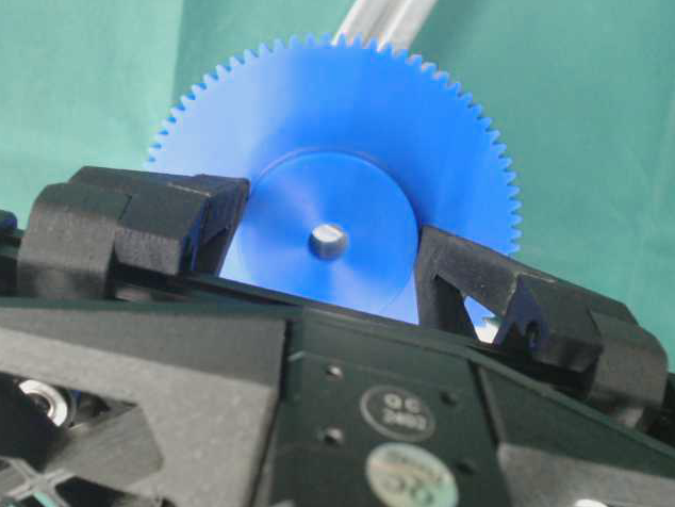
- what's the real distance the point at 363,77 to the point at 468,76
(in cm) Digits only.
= 13.7
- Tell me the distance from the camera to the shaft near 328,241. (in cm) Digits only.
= 17.9
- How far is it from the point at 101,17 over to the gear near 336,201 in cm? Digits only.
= 17.2
